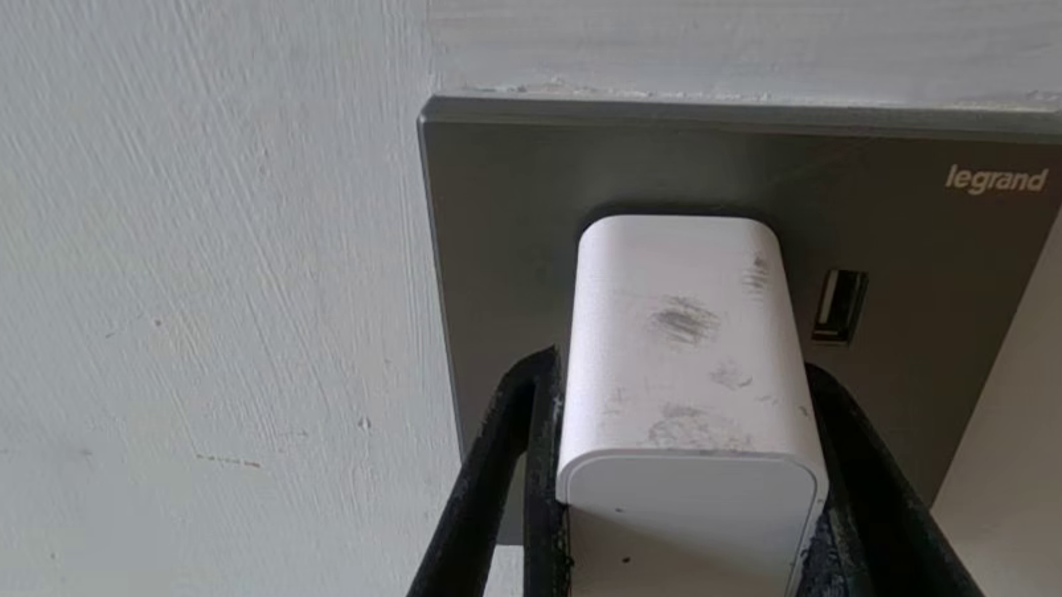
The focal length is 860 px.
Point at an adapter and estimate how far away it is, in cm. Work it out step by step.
Location: (680, 380)
Endpoints: (554, 482), (823, 458)
Span in the image = √((823 - 554)² + (482 - 458)²) = 270 px
True span ≈ 2.9 cm
Depth = focal length × true span / span in the image = 860 × 2.9 / 270 = 9.2 cm
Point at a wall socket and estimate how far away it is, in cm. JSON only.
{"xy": [938, 262], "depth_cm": 12.0}
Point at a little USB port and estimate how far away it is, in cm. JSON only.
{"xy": [841, 307], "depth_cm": 12.6}
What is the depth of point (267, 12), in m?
0.110
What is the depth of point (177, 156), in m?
0.125
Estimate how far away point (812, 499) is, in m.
0.095
